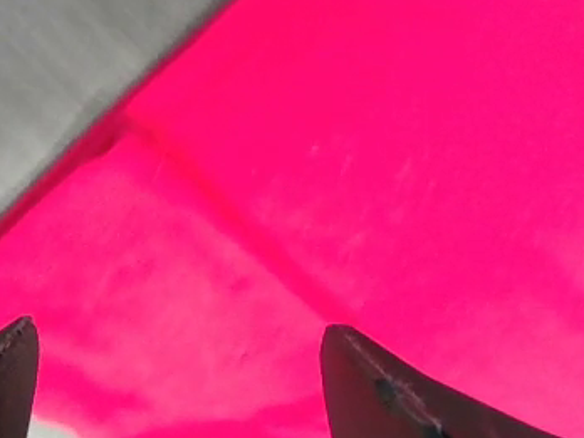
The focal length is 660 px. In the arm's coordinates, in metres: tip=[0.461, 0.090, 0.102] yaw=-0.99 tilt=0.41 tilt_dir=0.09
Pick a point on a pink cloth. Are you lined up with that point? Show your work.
Pink cloth: at (450, 138)
Going straight down, the gripper lands at: (136, 182)
Error right in the picture ~ 0.113 m
Error up in the picture ~ 0.010 m
Picture right, in the arm's axes = (cos(yaw), sin(yaw)) = (cos(-0.99), sin(-0.99)) = (0.549, -0.836)
Picture up, in the arm's axes = (-sin(yaw), cos(yaw)) = (0.836, 0.549)
Move = error right * picture right + error up * picture up = 0.113 * (0.549, -0.836) + 0.010 * (0.836, 0.549) = (0.070, -0.089) m
Target = tip + move = (0.461, 0.090) + (0.070, -0.089) = (0.531, 0.001) m
Distance to move = sqrt(0.070**2 + (-0.089)**2) = 0.113 m
Lined up (within 0.02 m)? 0.113 >= 0.02, so no
